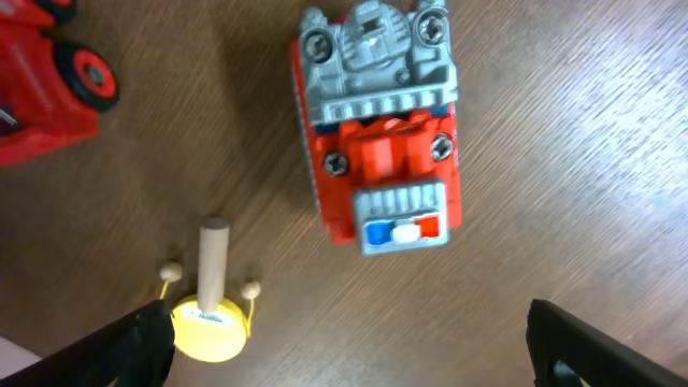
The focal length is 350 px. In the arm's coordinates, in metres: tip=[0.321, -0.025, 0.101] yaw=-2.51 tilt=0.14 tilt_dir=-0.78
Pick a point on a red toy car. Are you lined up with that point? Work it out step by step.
Red toy car: at (58, 81)
Going straight down, the gripper lands at: (344, 239)
Gap right in the picture ~ -0.122 m
Gap up in the picture ~ 0.063 m
Picture right, in the arm's axes = (cos(yaw), sin(yaw)) = (cos(-2.51), sin(-2.51)) = (-0.807, -0.590)
Picture up, in the arm's axes = (-sin(yaw), cos(yaw)) = (0.590, -0.807)
Move = gap right * picture right + gap up * picture up = -0.122 * (-0.807, -0.590) + 0.063 * (0.590, -0.807) = (0.136, 0.021) m
Goal = tip + move = (0.321, -0.025) + (0.136, 0.021) = (0.457, -0.004) m
Distance to move = sqrt(0.136**2 + 0.021**2) = 0.138 m
Lined up (within 0.02 m)? 0.138 >= 0.02, so no
